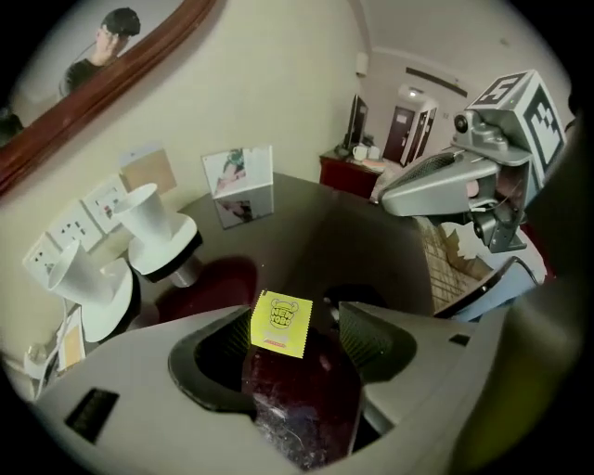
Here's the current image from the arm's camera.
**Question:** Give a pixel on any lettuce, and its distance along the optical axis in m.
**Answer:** The camera can't see the lettuce from here.

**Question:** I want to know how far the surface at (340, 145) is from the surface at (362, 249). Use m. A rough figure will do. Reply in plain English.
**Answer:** In the real scene, the surface at (340, 145) and the surface at (362, 249) are separated by 1.39 m, point to point.

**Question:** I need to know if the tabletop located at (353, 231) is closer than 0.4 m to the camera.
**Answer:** Yep.

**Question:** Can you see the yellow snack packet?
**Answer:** Yep.

